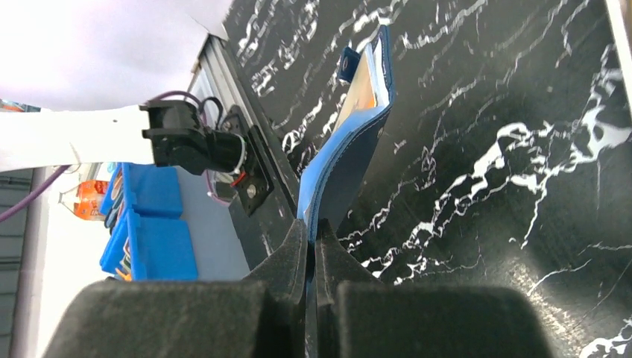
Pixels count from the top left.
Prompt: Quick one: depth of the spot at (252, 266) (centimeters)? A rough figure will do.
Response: approximately 47 cm

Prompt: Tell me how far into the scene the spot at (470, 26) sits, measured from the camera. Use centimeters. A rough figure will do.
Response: approximately 27 cm

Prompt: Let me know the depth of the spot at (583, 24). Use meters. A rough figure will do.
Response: approximately 0.22 m

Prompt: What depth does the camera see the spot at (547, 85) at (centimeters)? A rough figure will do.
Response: approximately 23 cm

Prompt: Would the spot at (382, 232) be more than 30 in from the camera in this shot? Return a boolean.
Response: false

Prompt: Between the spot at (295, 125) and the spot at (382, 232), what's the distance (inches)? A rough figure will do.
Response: approximately 8 in

